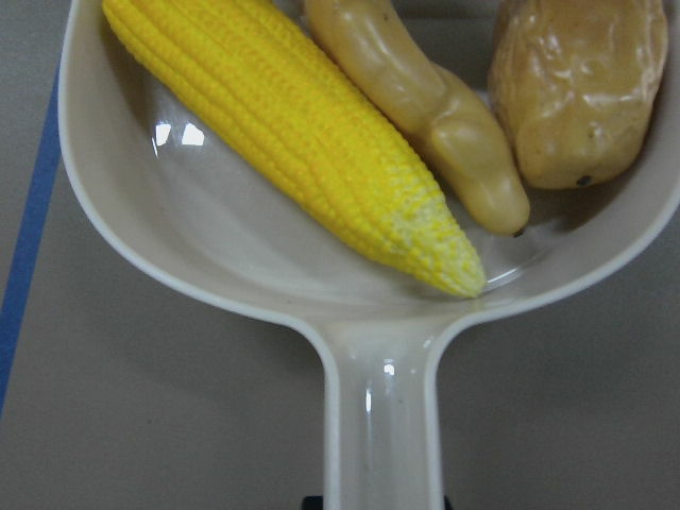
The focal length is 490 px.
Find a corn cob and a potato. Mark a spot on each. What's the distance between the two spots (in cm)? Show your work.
Corn cob: pixel (235, 58), depth ≈ 17.6 cm
Potato: pixel (575, 73), depth ≈ 16.6 cm
Gap across the image ≈ 11.7 cm
Depth gap = 17.6 - 16.6 = 1.0 cm
Distance = √(gap across the image² + depth gap²) = √(11.7² + 1.0²) = 11.7 cm
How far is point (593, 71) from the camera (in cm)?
16.5
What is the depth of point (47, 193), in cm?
21.3
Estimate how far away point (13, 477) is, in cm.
20.2
